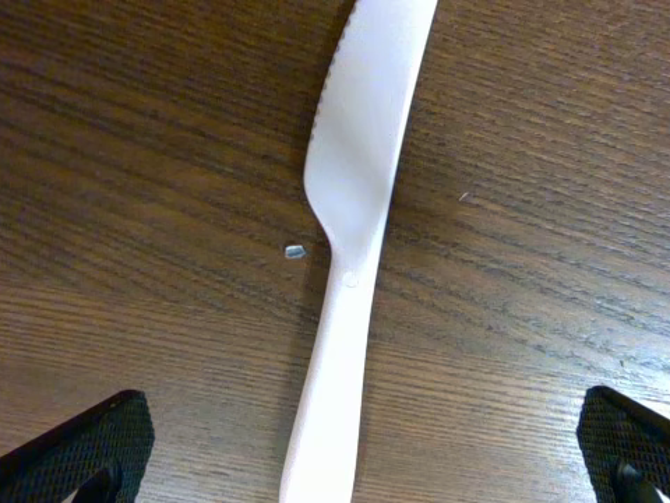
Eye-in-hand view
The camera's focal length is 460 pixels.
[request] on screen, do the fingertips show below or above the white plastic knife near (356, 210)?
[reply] below
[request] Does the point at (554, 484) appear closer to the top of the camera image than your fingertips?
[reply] no
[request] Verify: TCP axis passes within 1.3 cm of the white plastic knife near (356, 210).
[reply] no
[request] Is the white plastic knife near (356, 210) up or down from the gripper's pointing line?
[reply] up
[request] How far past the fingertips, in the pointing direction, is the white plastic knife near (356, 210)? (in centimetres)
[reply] 3.8
